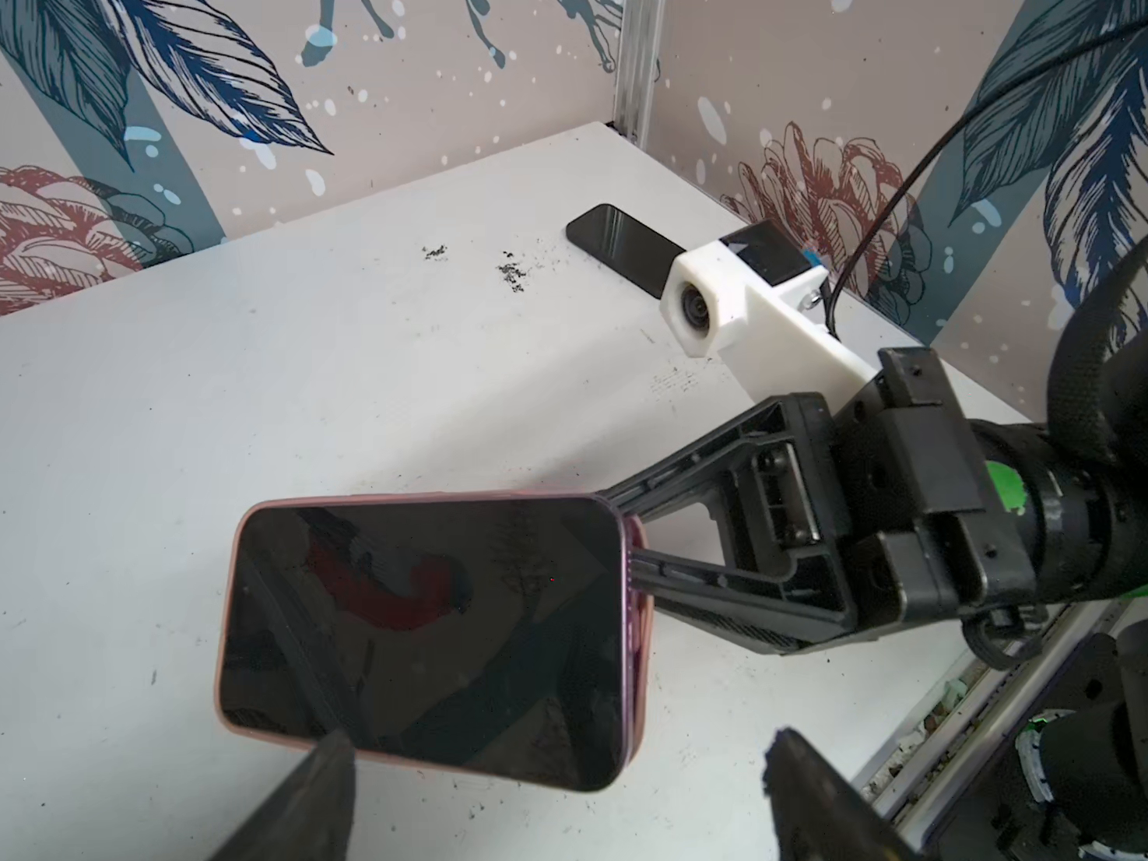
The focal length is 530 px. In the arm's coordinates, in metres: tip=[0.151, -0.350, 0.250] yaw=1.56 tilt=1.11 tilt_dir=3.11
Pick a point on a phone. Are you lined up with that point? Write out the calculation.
Phone: pixel (419, 631)
Where the gripper would land if lowered straight down: (544, 796)
Offset right in the image ≈ -0.036 m
Offset up in the image ≈ 0.038 m
Image right, in the arm's axes = (cos(yaw), sin(yaw)) = (cos(1.56), sin(1.56)) = (0.011, 1.000)
Image up, in the arm's axes = (-sin(yaw), cos(yaw)) = (-1.000, 0.011)
Move = offset right × image right + offset up × image up = -0.036 × (0.011, 1.000) + 0.038 × (-1.000, 0.011) = (-0.038, -0.036) m
Goal = tip + move = (0.151, -0.350) + (-0.038, -0.036) = (0.113, -0.386) m
Length of the move = √((-0.038)² + (-0.036)²) = 0.052 m
Lined up (within 0.02 m)? 0.052 ≥ 0.02, so no
